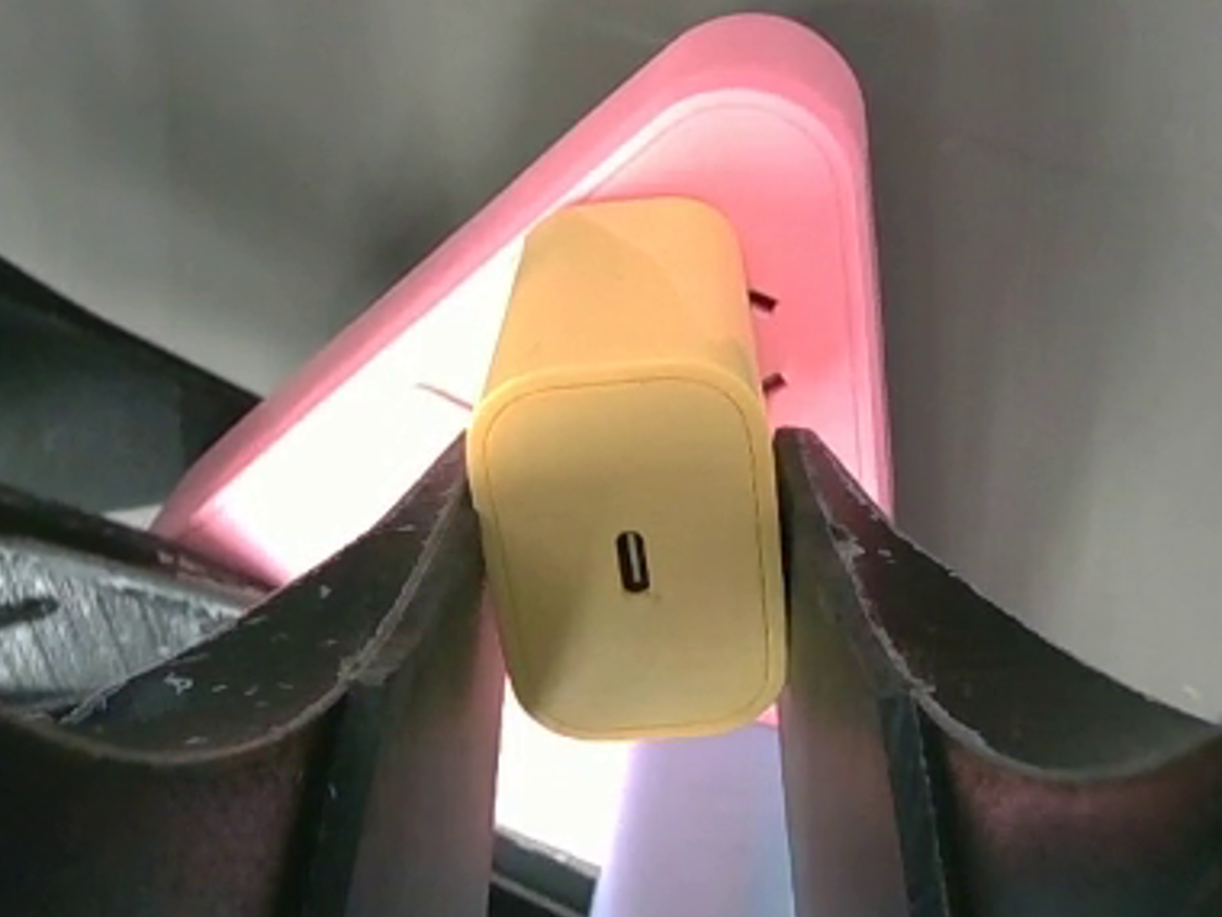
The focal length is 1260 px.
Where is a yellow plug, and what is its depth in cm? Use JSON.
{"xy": [619, 448], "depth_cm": 11.8}
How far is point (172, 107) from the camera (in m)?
0.230
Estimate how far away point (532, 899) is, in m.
0.296
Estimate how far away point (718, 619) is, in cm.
12.5
